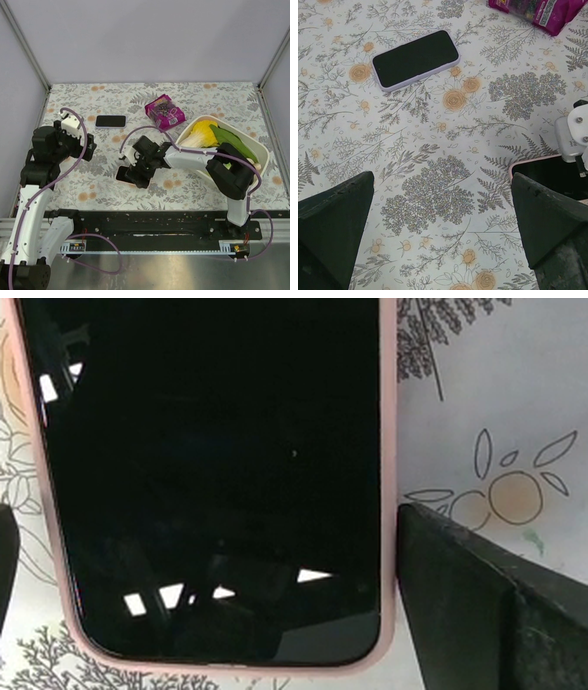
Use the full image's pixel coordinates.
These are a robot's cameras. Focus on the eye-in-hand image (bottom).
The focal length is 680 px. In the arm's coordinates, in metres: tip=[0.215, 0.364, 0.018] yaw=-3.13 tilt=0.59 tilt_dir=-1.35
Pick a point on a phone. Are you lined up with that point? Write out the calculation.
Phone: pixel (201, 307)
Spot straight below the gripper: (199, 524)
Offset right in the image ≈ 0.002 m
Offset up in the image ≈ 0.047 m
Image right, in the arm's axes = (cos(yaw), sin(yaw)) = (cos(-3.13), sin(-3.13)) = (-1.000, -0.012)
Image up, in the arm's axes = (-sin(yaw), cos(yaw)) = (0.012, -1.000)
Move = offset right · image right + offset up · image up = 0.002 · (-1.000, -0.012) + 0.047 · (0.012, -1.000) = (-0.001, -0.047) m
Goal = tip + move = (0.215, 0.364) + (-0.001, -0.047) = (0.214, 0.317) m
Distance to move = √((-0.001)² + (-0.047)²) = 0.047 m
Lined up (within 0.02 m)? 0.047 ≥ 0.02, so no
